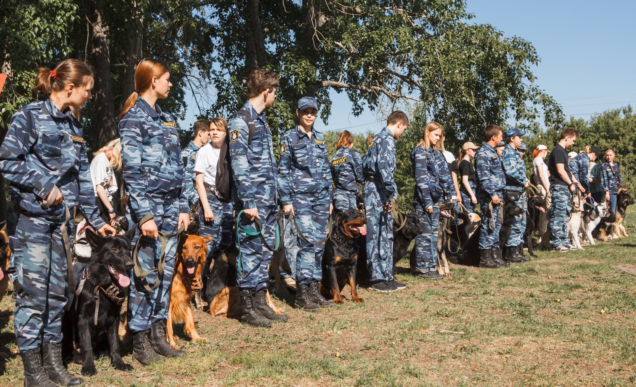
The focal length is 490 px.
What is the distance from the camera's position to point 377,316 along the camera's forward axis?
224 inches

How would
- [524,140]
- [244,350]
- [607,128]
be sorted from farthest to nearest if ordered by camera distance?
[607,128] → [524,140] → [244,350]

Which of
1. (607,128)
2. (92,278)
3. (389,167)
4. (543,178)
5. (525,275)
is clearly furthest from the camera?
(607,128)

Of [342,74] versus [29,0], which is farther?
[342,74]

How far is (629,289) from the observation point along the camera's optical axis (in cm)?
696

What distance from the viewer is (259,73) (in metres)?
5.24

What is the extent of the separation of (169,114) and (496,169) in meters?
6.53

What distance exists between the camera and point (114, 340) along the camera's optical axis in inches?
155

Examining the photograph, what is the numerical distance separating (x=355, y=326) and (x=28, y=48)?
6623mm

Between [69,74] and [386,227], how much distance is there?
466 centimetres

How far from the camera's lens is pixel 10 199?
3.50 metres

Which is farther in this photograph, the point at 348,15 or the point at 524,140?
the point at 524,140

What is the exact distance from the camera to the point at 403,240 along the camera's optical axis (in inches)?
306

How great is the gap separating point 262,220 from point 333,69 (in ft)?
36.7

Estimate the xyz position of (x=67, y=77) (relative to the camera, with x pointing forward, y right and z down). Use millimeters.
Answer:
(3564, -1803, -833)

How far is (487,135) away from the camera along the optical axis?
9141 millimetres

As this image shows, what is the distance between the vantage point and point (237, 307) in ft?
19.0

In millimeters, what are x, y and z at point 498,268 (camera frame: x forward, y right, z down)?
(9016, 3289, 1357)

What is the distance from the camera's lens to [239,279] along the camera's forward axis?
5.29m

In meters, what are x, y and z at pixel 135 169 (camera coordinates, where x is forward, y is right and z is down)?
(3.85, -1.42, -0.19)

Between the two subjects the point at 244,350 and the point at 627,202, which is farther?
the point at 627,202

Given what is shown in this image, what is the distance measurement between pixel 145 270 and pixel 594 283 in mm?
6619

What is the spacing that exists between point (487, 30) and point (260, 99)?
1115cm
